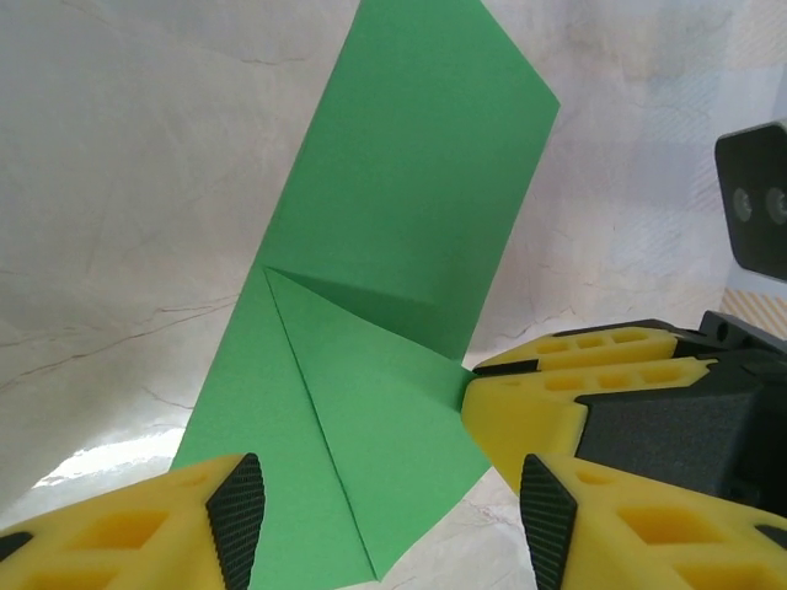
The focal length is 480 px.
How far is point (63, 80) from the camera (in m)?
0.082
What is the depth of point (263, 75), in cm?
10.7
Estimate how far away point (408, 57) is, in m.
0.136
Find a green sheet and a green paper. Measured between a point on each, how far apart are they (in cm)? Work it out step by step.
Green sheet: at (337, 380), depth ≈ 14.2 cm
Green paper: at (386, 393), depth ≈ 15.5 cm
Gap in the image plane ≈ 1.6 cm
Depth gap = 15.5 - 14.2 = 1.3 cm
Straight-line distance = √(gap in the image plane² + depth gap²) = √(1.6² + 1.3²) = 2.1 cm
